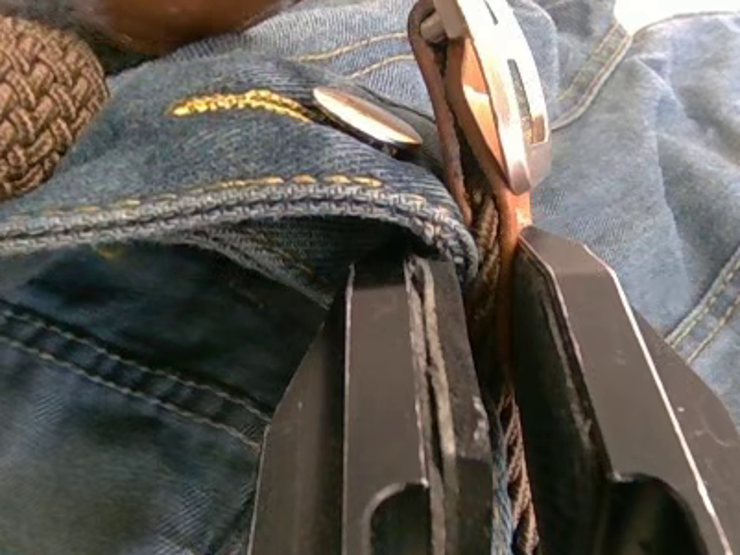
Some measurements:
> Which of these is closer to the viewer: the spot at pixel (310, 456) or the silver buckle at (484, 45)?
the spot at pixel (310, 456)
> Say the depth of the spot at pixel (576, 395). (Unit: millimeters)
66 millimeters
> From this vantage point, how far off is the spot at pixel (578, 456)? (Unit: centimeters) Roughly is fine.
6 centimeters
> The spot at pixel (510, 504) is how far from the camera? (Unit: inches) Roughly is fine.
3 inches
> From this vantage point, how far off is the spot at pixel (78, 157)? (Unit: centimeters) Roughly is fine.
10 centimeters
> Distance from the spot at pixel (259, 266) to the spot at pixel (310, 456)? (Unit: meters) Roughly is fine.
0.03 meters
